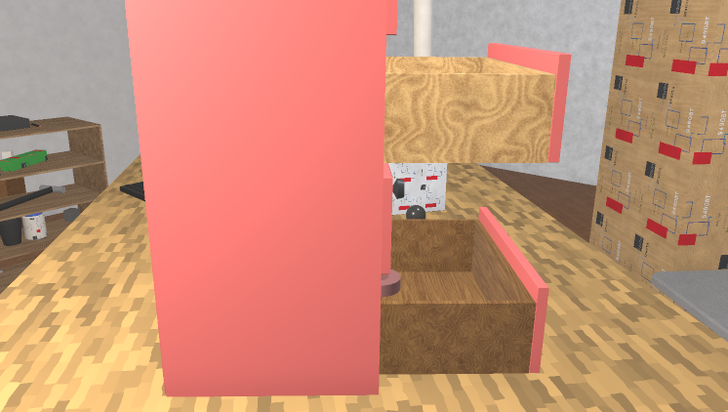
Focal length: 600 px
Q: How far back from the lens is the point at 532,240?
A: approx. 117.4 cm
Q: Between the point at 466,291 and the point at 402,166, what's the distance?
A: approx. 44.2 cm
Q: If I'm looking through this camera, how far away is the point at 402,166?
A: approx. 129.1 cm
